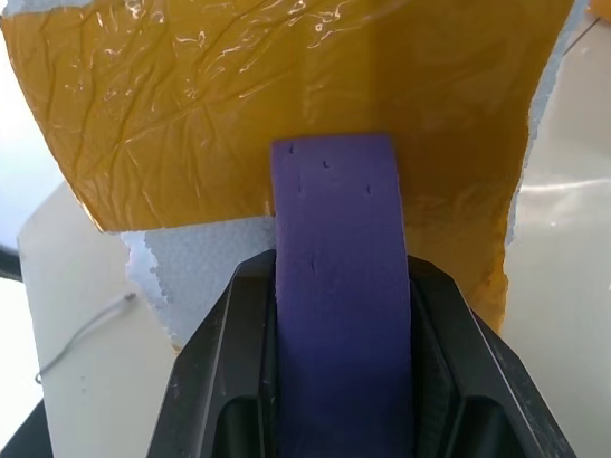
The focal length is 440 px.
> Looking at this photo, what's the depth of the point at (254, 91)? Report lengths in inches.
3.1
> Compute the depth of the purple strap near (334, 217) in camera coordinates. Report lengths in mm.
73
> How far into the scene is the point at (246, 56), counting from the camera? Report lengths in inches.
3.0
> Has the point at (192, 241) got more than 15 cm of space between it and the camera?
no
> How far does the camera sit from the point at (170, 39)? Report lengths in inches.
3.0
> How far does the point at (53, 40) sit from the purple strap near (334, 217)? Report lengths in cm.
5.9
